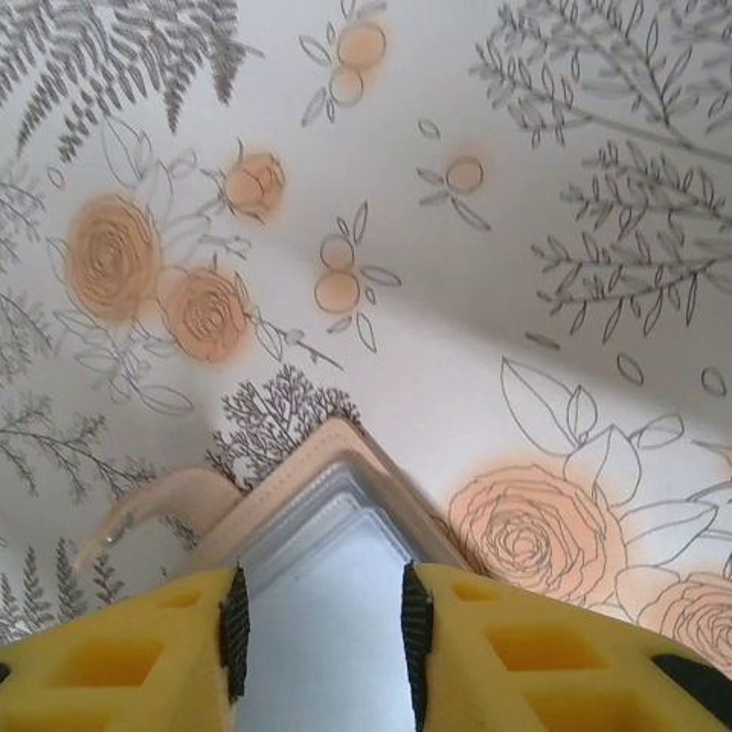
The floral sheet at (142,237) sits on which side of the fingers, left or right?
Left.
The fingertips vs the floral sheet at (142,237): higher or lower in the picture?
Lower.
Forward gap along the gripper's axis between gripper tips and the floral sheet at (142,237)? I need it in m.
0.114 m.
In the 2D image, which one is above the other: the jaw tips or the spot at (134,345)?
The spot at (134,345).
